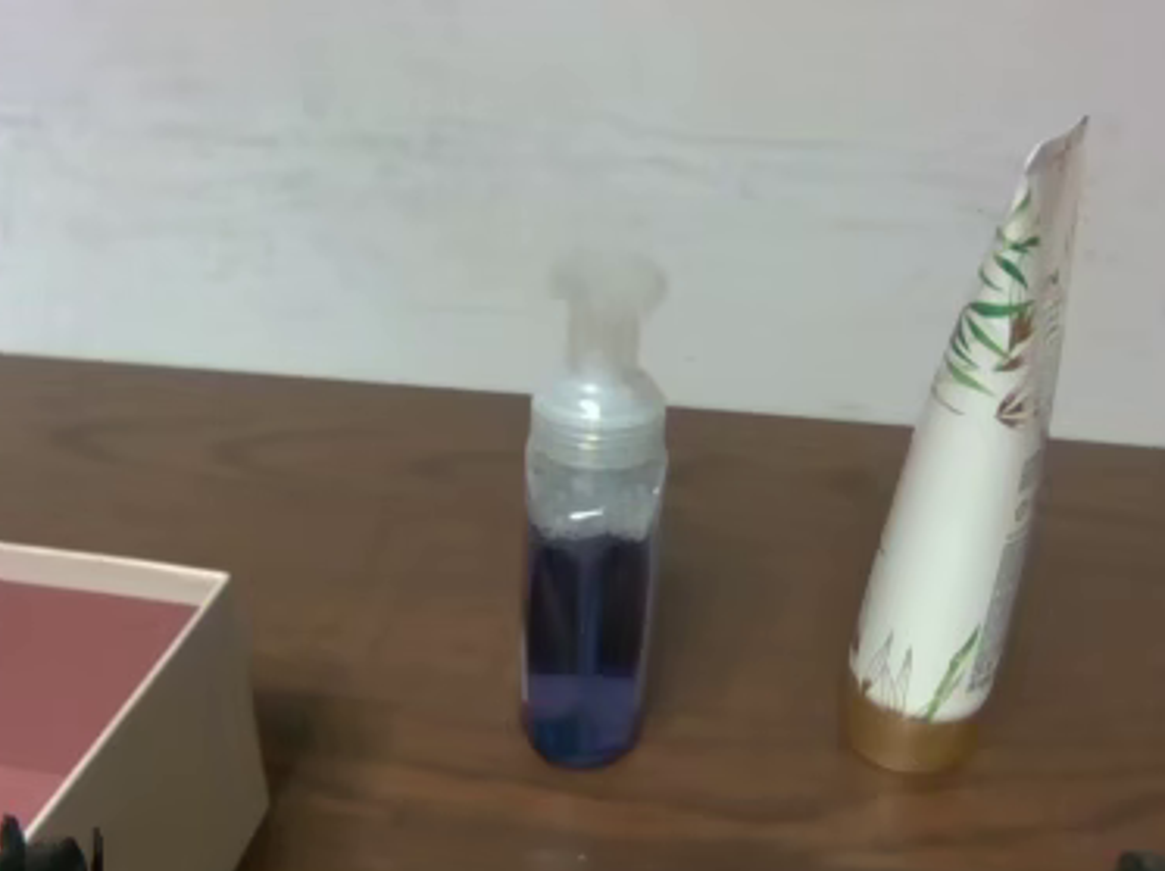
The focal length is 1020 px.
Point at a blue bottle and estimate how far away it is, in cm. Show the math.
Location: (598, 407)
Endpoints: (530, 510), (658, 514)
Apparent size = √((658 - 530)² + (514 - 510)²) = 128 px
True size ≈ 4.0 cm
Distance = focal length · true size / apparent size = 1020 · 4.0 / 128 = 31.9 cm
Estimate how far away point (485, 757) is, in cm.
35.6
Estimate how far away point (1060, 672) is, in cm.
41.3
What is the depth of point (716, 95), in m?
0.52
